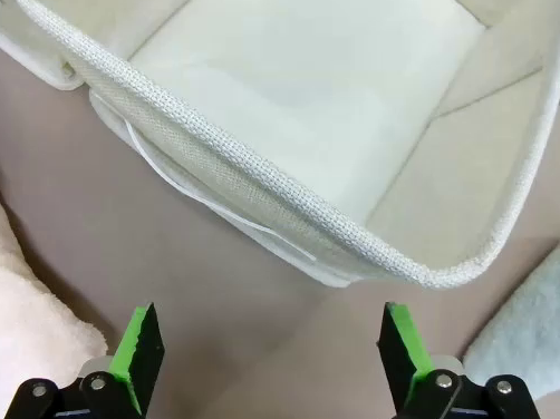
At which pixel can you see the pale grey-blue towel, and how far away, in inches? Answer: 556,312, 8.8 in
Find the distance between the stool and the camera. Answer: stool not visible
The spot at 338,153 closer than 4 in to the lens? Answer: no
